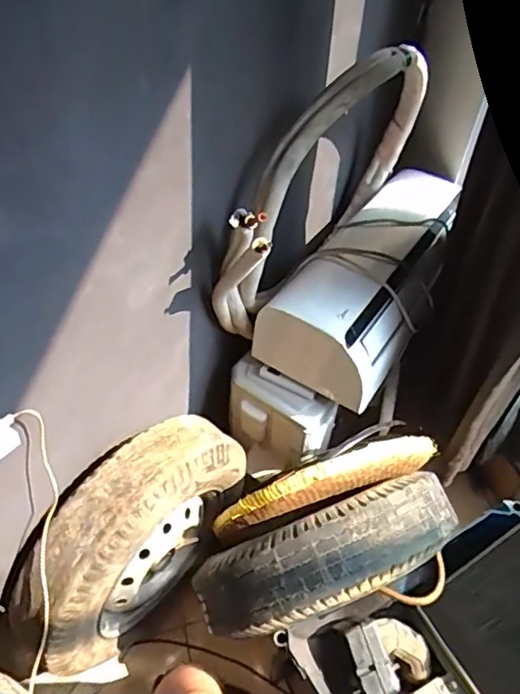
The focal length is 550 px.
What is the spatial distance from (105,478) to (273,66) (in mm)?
789

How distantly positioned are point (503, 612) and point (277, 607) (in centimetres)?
55.2

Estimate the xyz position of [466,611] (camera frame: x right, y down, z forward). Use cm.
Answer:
(45.5, 58.3, 122.2)

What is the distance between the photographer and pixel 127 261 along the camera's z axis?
0.881 metres

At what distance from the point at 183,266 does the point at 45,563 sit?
23.00 inches

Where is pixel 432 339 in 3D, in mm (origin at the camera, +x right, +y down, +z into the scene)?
(437, -19, 1403)

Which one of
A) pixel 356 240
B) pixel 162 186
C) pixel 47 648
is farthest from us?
pixel 356 240

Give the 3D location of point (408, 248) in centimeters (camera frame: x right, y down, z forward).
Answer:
(37.1, -24.6, 138.1)

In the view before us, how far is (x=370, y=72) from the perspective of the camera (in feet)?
3.567

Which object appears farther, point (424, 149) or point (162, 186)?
point (424, 149)

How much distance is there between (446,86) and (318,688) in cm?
157.9

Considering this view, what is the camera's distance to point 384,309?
4.122 ft

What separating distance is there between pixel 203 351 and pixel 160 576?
0.520 metres

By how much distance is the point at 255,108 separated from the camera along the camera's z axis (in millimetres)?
1000

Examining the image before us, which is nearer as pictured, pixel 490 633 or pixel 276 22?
pixel 276 22

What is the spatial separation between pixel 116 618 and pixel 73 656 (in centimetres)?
16.5

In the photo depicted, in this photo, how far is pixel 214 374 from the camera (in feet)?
4.549

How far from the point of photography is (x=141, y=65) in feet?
2.443

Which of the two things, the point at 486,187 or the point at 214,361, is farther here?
the point at 214,361

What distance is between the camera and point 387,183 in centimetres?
165.3

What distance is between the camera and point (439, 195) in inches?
61.71

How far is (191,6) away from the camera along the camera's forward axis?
0.742 meters

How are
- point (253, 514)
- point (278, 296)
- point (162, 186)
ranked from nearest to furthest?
1. point (162, 186)
2. point (253, 514)
3. point (278, 296)
